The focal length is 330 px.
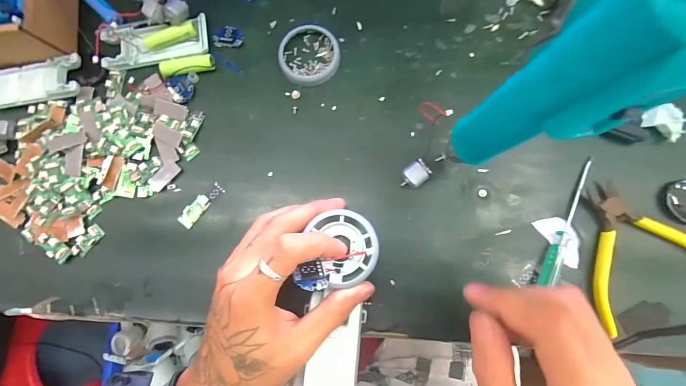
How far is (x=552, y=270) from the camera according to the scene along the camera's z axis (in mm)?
270

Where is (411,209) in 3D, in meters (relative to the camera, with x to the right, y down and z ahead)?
(0.061, 0.015, 0.296)

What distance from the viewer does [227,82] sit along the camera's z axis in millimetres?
326

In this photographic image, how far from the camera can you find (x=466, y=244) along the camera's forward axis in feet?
0.947

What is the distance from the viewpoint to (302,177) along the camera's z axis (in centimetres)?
31.0

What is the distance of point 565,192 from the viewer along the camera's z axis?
29.1 centimetres

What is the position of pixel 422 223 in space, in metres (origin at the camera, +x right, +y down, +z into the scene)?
(0.070, 0.027, 0.294)

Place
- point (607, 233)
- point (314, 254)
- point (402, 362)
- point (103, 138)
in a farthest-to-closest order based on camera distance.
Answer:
point (402, 362) → point (103, 138) → point (607, 233) → point (314, 254)

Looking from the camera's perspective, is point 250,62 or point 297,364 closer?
point 297,364

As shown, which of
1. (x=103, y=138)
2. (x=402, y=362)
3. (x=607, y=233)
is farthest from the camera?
(x=402, y=362)

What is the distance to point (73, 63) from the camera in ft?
1.054

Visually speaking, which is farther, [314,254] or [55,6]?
[55,6]

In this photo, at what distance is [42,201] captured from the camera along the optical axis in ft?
0.996

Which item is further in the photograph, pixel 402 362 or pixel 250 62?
pixel 402 362

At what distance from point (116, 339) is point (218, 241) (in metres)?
0.686

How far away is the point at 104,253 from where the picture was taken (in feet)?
1.009

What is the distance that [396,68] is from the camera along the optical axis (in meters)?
0.320

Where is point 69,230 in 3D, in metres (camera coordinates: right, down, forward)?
(-0.252, 0.035, 0.305)

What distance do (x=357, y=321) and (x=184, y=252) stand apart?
0.553ft

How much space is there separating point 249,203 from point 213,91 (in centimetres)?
11.8

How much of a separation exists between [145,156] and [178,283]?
0.124m

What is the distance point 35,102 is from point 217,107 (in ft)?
0.593

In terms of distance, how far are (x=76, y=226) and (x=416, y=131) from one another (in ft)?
1.071
